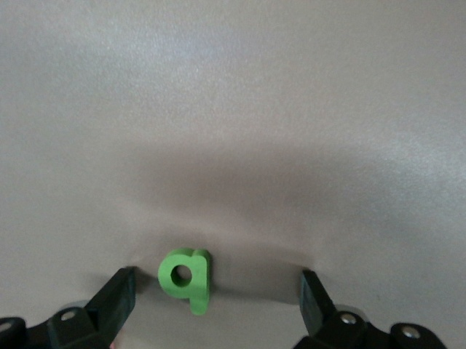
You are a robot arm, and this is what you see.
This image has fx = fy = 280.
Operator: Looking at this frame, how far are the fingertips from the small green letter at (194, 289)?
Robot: approx 2.8 cm
